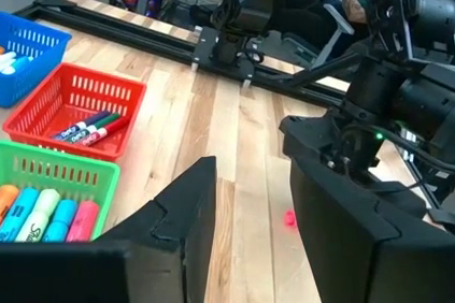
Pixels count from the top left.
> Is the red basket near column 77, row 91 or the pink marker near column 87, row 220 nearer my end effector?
The pink marker
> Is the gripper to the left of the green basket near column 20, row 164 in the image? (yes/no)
No
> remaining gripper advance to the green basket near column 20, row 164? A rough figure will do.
Around 18 cm
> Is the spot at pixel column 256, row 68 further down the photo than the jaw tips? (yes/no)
No
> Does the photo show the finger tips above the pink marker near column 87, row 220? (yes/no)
Yes
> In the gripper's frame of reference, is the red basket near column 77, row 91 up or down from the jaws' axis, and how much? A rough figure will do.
7 cm down
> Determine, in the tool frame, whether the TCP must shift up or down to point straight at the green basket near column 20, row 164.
Down
